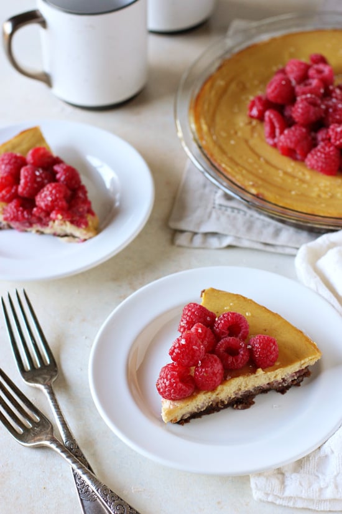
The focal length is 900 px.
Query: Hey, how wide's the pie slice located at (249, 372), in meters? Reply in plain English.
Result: The pie slice located at (249, 372): about 0.075 meters.
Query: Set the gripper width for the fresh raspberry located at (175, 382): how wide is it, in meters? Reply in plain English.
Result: 0.022 meters or so.
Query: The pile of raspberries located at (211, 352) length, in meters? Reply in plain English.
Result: Estimated 0.075 meters.
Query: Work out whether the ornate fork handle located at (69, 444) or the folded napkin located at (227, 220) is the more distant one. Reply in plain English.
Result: The folded napkin sits farther back.
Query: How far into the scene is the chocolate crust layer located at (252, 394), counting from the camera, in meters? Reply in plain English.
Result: Somewhere near 0.570 meters.
